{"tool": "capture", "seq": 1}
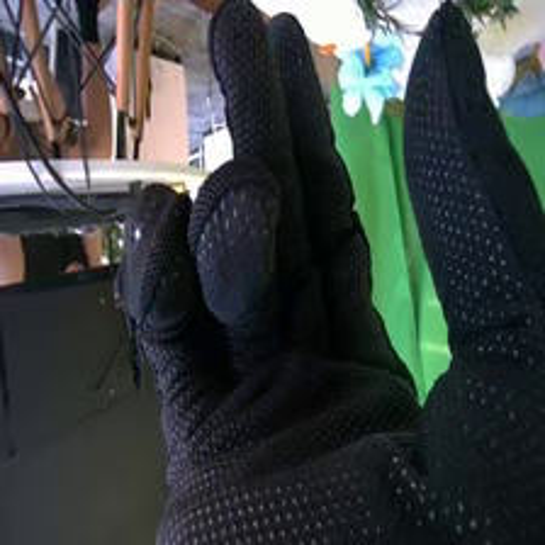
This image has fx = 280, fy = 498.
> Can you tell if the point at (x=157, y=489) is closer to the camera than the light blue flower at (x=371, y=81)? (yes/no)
no
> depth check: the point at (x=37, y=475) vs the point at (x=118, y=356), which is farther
the point at (x=118, y=356)
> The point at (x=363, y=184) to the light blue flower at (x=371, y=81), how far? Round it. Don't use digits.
seventy-seven centimetres
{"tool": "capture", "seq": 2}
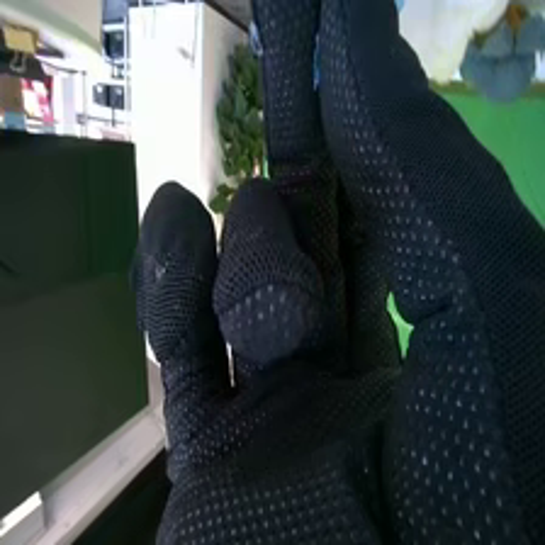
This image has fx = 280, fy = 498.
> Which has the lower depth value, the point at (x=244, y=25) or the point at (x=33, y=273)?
the point at (x=33, y=273)
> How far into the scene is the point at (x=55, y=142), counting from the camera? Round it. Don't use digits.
forty-seven centimetres
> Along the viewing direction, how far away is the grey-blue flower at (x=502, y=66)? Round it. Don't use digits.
sixteen centimetres
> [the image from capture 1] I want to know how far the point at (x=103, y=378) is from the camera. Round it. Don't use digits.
fifty-two centimetres
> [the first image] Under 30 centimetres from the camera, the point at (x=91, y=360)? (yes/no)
no
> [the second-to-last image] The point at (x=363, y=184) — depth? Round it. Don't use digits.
ninety-four centimetres
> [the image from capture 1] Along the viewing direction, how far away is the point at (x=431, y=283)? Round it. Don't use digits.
eighty-five centimetres
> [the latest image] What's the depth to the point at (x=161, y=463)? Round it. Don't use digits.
three hundred thirteen centimetres
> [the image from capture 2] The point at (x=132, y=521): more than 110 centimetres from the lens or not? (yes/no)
yes
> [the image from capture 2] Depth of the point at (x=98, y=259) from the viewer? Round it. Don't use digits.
fifty-five centimetres
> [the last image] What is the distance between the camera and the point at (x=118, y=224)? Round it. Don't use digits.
fifty-eight centimetres
